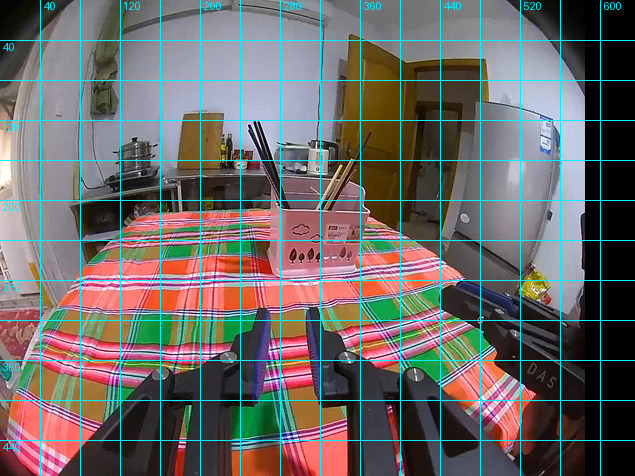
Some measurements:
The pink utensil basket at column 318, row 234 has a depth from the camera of 0.33m.
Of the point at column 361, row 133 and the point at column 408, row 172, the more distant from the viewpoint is the point at column 408, row 172.
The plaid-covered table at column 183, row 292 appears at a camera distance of 0.29m.
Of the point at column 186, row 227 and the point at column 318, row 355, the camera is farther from the point at column 186, row 227.
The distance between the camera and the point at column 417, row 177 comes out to 3.09m.
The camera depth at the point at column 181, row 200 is 1.20m.
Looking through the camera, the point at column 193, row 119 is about 1.33m away.
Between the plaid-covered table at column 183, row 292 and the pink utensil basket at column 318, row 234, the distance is 0.21m.
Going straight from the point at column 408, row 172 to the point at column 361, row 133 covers 0.74m.
